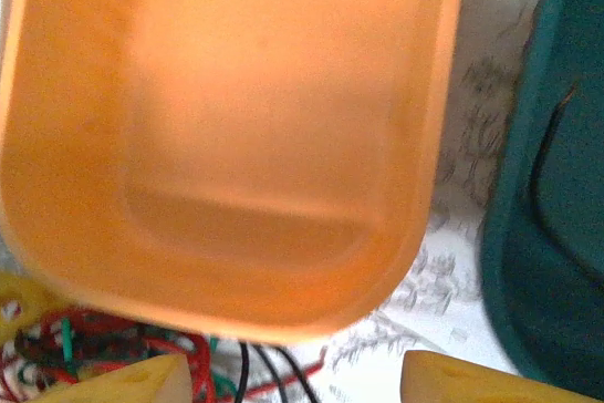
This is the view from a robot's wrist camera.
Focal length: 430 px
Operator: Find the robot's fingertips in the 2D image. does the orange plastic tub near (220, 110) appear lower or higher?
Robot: higher
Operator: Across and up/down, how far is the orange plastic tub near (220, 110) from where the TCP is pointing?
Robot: 0.035 m left, 0.025 m up
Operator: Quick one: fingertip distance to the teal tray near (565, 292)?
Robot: 0.147 m
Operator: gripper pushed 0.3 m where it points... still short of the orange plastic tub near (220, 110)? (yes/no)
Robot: no
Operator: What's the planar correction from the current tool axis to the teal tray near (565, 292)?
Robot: 0.117 m right, 0.038 m down
